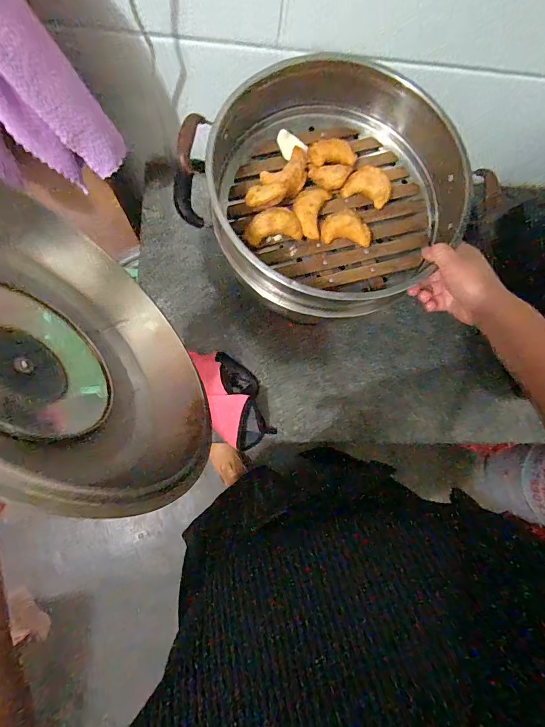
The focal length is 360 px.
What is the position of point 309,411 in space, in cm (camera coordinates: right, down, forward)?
(7.2, 9.3, 70.0)

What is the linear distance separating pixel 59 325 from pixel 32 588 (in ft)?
4.040

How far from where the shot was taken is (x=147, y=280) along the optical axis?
0.697m

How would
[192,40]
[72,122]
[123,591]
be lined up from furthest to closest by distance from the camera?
[123,591] → [192,40] → [72,122]

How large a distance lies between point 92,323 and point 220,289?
0.331 m

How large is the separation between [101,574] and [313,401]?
3.559ft

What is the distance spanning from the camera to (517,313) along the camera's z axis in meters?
0.388

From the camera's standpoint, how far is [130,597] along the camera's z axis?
124.0cm

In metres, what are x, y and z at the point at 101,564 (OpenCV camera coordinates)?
(-0.598, 0.700, 1.259)

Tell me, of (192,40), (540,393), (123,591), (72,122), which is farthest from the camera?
(123,591)

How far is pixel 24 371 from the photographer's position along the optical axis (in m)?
0.305

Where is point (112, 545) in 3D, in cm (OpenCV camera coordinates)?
(-57.2, 64.7, 128.4)

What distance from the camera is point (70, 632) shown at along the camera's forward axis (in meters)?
1.158

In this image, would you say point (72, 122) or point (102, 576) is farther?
point (102, 576)

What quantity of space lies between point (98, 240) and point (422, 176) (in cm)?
68.2

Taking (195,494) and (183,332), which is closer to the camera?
(183,332)

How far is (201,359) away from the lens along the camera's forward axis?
25.59 inches

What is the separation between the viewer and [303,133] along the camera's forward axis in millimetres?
560

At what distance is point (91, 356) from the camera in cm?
37.4

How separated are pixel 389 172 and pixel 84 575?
1.475 m

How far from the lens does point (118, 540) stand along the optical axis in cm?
129.5

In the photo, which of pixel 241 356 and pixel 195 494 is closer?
pixel 241 356

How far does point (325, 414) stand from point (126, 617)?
1.091m
